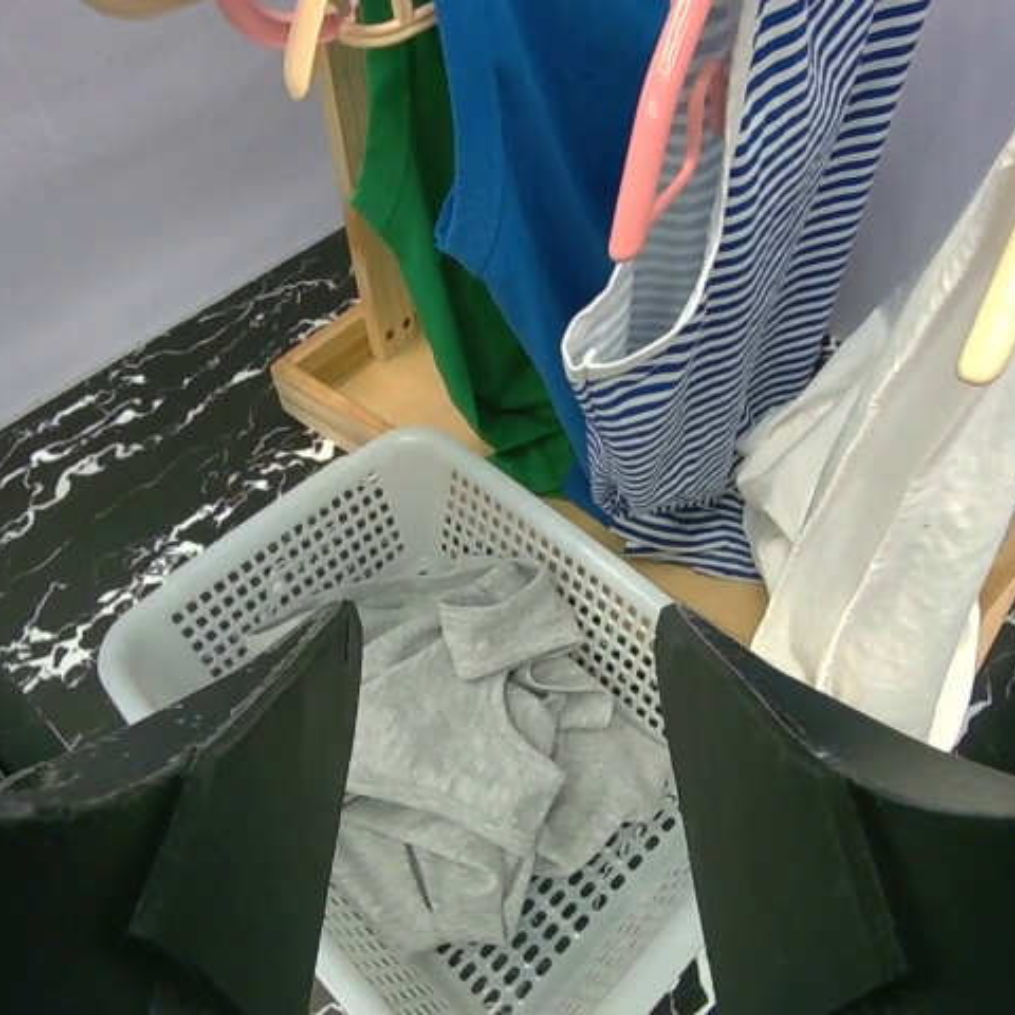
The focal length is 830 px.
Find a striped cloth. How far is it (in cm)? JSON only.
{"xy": [700, 337], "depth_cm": 36.1}
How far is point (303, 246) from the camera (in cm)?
88.6
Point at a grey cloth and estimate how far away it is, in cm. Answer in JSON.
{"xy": [497, 766], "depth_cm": 45.5}
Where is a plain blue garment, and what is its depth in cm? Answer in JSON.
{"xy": [546, 75], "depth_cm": 37.5}
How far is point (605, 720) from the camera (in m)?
0.513
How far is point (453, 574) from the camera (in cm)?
56.1
